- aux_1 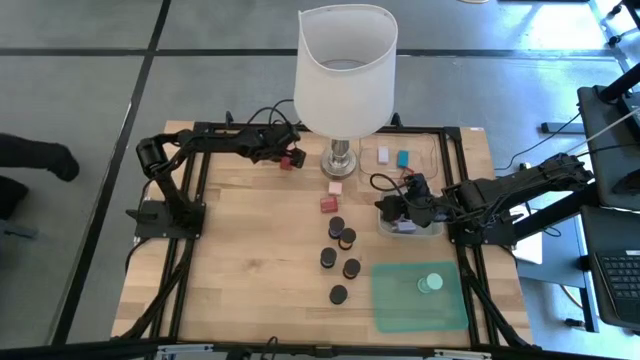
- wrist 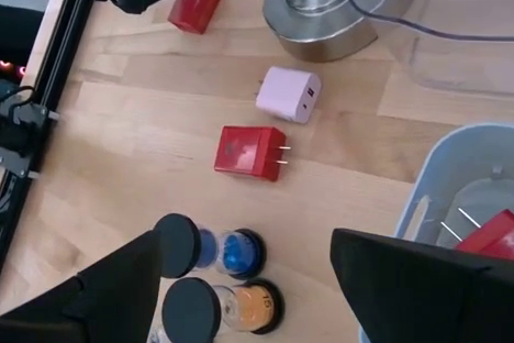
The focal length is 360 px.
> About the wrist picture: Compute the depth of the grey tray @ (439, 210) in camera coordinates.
0.230 m
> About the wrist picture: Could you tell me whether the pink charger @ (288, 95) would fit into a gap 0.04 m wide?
no
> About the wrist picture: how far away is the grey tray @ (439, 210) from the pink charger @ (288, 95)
0.148 m
